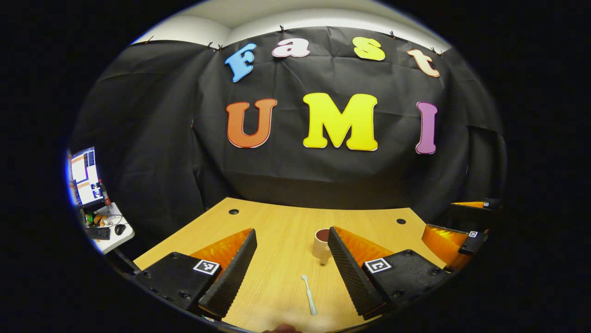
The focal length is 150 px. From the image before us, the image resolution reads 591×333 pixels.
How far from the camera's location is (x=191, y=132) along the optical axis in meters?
0.69

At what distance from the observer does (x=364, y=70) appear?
0.49 meters

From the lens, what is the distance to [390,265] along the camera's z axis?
0.05 meters

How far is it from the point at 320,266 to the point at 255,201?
0.50 m

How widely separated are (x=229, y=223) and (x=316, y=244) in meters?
0.35

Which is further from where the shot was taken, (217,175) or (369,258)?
(217,175)

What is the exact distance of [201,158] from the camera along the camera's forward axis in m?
0.71

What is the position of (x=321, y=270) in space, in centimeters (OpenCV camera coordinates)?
(7.1, 30.8, 30.8)

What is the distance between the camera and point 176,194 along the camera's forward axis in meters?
0.60

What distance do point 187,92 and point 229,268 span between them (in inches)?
39.71

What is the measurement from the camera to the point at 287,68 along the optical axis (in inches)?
22.42

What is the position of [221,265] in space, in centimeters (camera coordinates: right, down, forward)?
(-4.7, 7.0, 6.8)

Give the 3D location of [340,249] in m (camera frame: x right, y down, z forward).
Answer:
(0.036, 0.071, 0.096)

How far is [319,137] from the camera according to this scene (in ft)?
1.94

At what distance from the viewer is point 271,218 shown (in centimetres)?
58.1

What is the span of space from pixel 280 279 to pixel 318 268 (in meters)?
0.11

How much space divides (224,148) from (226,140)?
0.05m

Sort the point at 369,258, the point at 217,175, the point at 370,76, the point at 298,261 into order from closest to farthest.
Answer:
the point at 369,258 < the point at 298,261 < the point at 370,76 < the point at 217,175

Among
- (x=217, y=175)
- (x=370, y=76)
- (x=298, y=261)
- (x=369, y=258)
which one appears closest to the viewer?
(x=369, y=258)

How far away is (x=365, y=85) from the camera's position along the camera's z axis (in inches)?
20.00

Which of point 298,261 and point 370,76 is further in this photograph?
point 370,76

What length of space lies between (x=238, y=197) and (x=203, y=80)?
2.813ft
